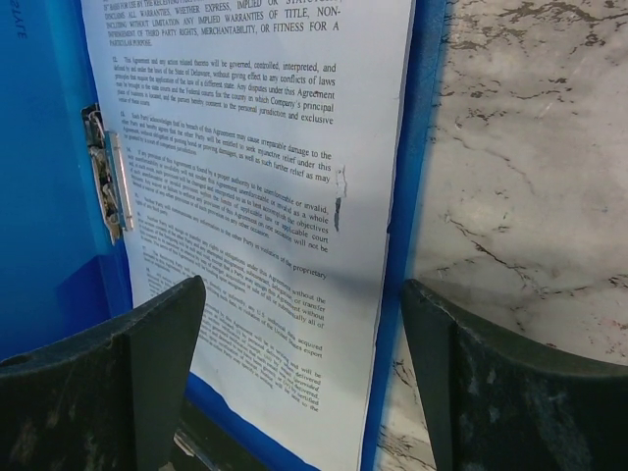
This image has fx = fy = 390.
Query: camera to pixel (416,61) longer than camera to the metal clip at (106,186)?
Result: no
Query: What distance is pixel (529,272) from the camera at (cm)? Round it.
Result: 12cm
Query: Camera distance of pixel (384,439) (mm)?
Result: 185mm
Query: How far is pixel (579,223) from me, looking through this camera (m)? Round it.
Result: 0.11m
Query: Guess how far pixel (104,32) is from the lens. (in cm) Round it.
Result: 21cm
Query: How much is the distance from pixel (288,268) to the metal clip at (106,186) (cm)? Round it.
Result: 16cm
